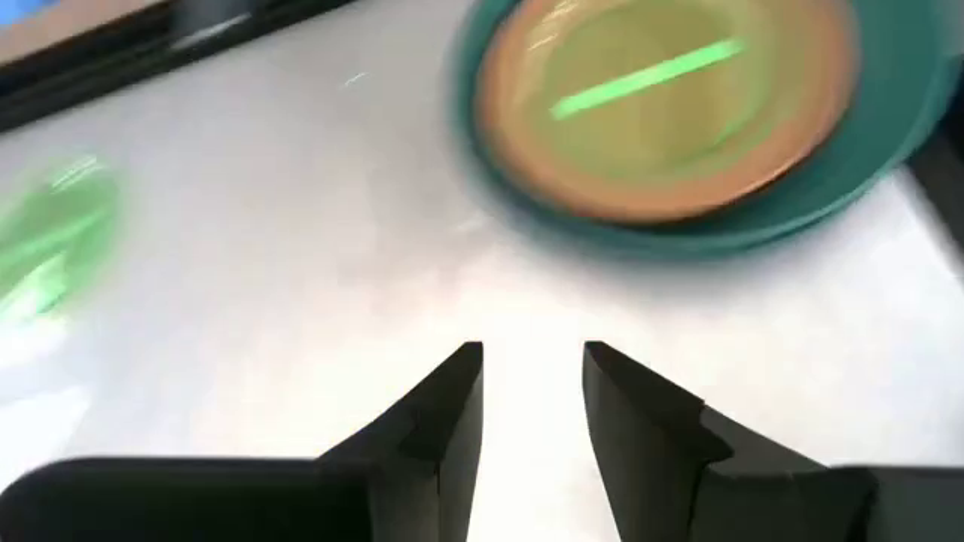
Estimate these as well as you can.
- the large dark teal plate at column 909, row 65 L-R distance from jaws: 18.9 cm right.
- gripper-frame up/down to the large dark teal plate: 7.1 cm up.
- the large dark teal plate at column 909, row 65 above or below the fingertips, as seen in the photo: Above.
